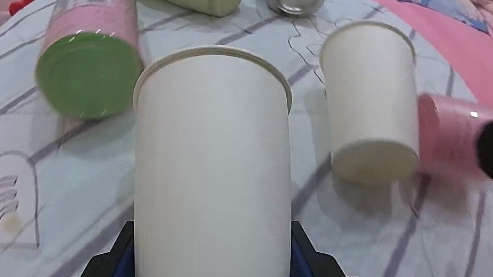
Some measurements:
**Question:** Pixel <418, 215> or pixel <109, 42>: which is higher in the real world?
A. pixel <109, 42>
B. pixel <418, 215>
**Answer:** A

